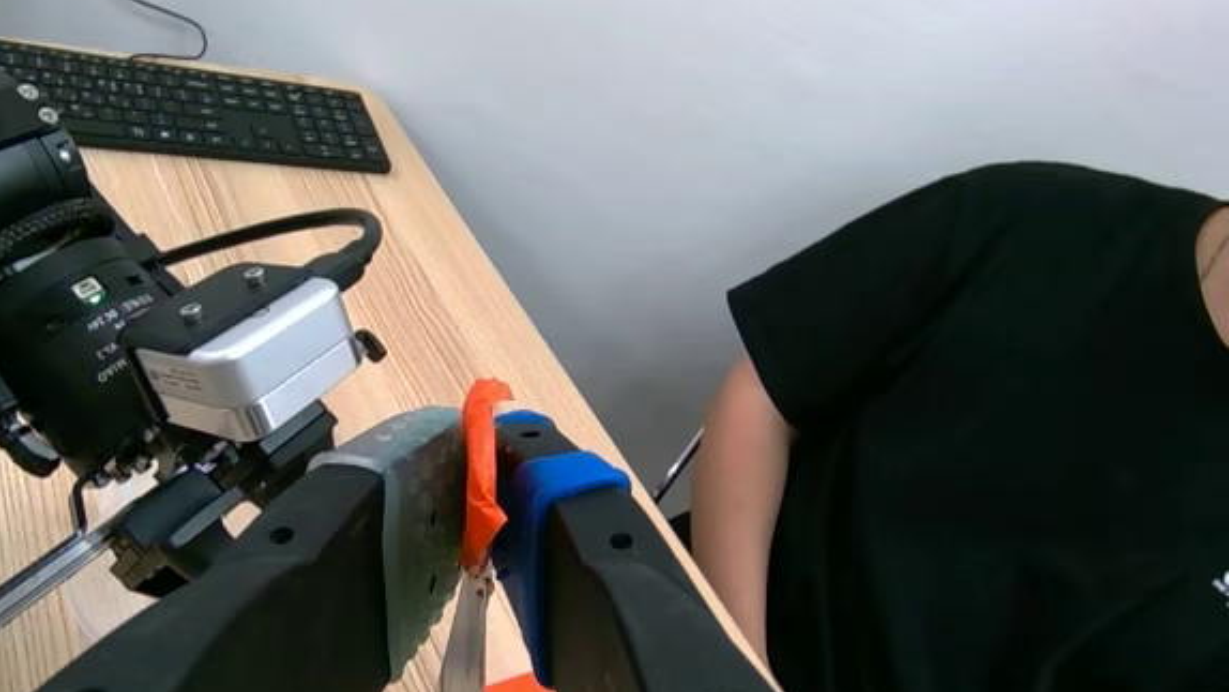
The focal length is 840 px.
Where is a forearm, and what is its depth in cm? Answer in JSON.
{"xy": [746, 448], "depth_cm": 74.8}
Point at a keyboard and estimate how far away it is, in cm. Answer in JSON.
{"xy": [118, 106], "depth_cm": 66.3}
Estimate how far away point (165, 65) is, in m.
0.722
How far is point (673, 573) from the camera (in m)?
0.085
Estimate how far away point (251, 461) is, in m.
0.262
